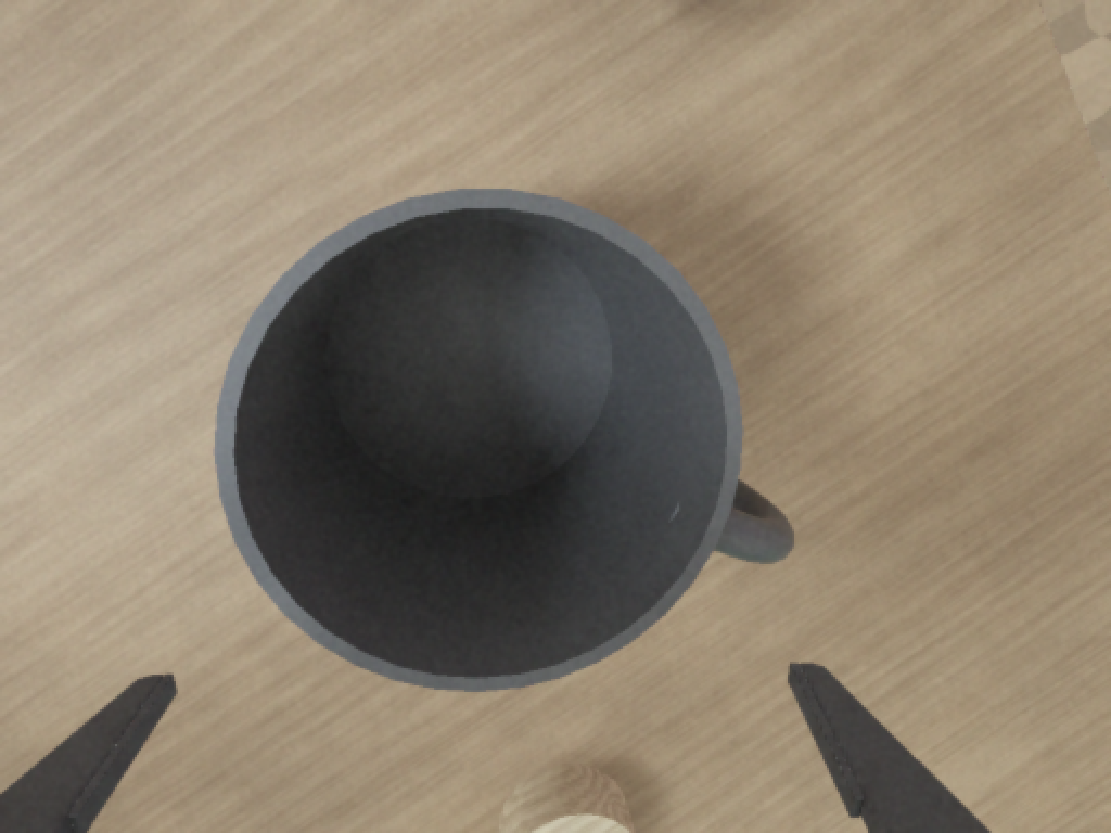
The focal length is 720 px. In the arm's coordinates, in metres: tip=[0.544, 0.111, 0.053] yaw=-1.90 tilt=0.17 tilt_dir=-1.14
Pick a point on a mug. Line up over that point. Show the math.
Mug: pixel (484, 441)
Spot straight below the gripper: (467, 471)
Gap right in the image ≈ 0.006 m
Gap up in the image ≈ 0.010 m
Image right, in the arm's axes = (cos(yaw), sin(yaw)) = (cos(-1.90), sin(-1.90)) = (-0.323, -0.946)
Image up, in the arm's axes = (-sin(yaw), cos(yaw)) = (0.946, -0.323)
Move = gap right × image right + gap up × image up = 0.006 × (-0.323, -0.946) + 0.010 × (0.946, -0.323) = (0.008, -0.009) m
Goal = tip + move = (0.544, 0.111) + (0.008, -0.009) = (0.552, 0.102) m
Length of the move = √(0.008² + (-0.009)²) = 0.012 m
Already lined up (within 0.02 m)? 0.012 < 0.02, so yes
